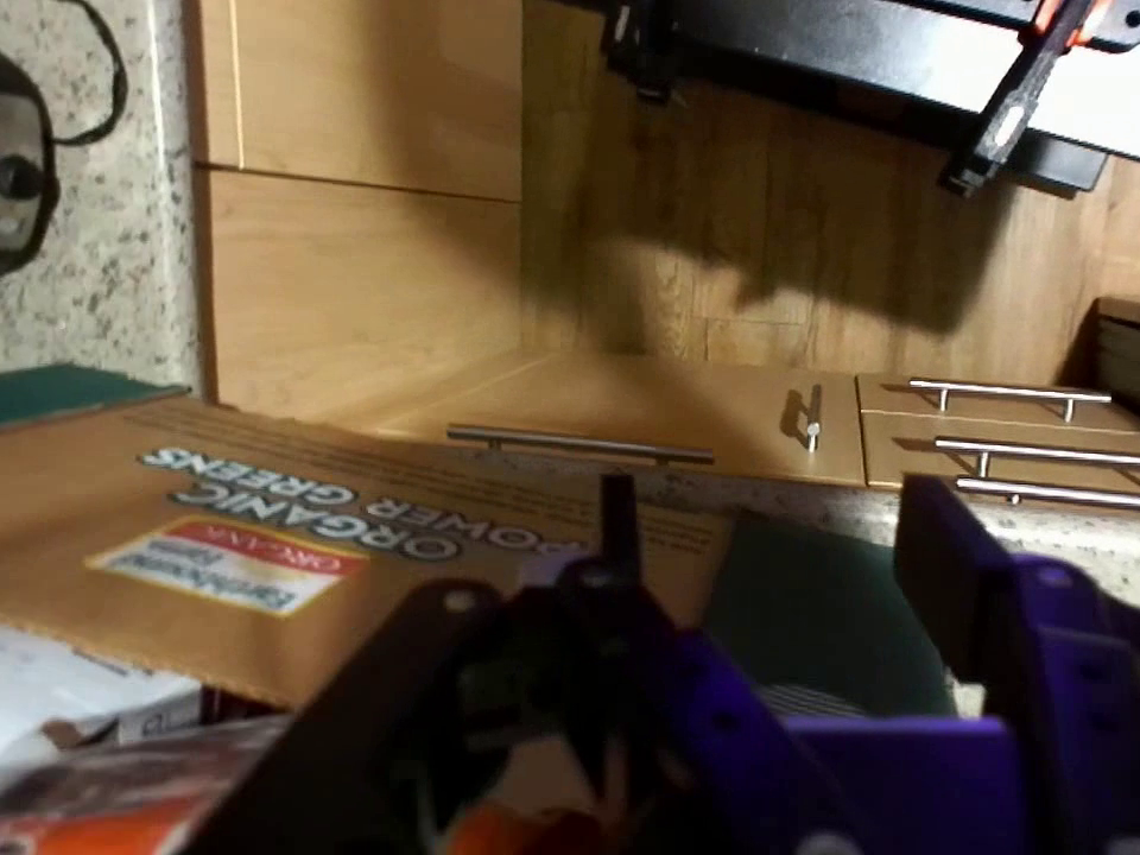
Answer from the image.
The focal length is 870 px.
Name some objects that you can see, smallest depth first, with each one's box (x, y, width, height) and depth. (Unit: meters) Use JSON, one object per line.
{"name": "dark green mat", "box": [703, 515, 253, 201], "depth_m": 0.398}
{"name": "wooden cabinet", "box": [200, 172, 320, 248], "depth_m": 0.824}
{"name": "wooden cabinet", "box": [359, 353, 505, 133], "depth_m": 0.872}
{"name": "wooden cabinet", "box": [189, 0, 333, 201], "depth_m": 0.994}
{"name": "wooden cabinet", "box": [857, 374, 283, 58], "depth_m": 1.049}

